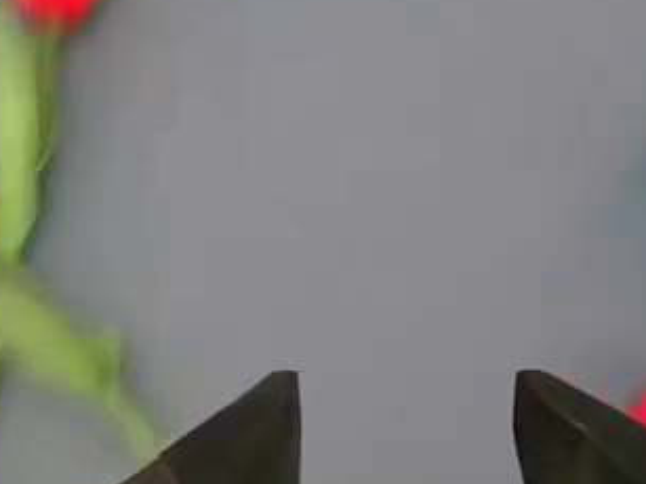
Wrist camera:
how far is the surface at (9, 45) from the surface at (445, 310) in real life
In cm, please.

~22.3 cm.

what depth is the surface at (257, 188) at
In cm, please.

~31.6 cm.

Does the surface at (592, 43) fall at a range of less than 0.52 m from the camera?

Yes.

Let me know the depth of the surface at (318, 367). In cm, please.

~29.5 cm.

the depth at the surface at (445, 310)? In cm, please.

~30.6 cm.

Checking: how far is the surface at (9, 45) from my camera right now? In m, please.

~0.304 m.

